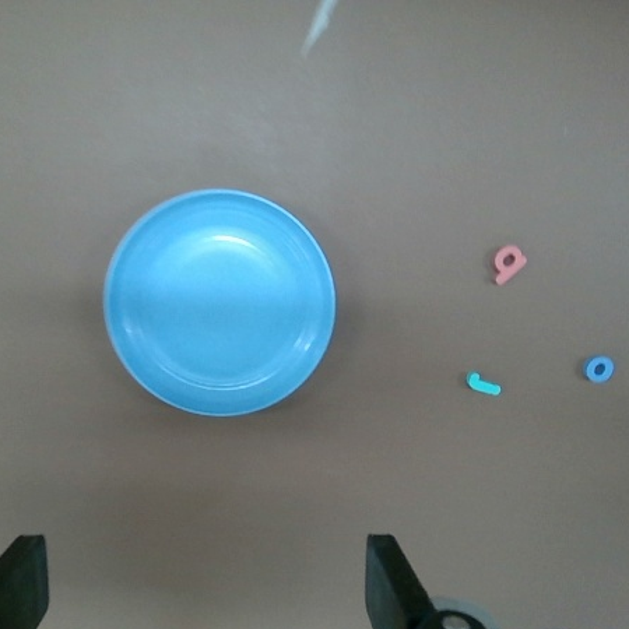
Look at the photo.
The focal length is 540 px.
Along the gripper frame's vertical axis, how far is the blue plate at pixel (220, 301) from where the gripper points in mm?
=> up: 70 mm
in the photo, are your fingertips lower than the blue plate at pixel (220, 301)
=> yes
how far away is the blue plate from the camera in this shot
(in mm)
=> about 482 mm
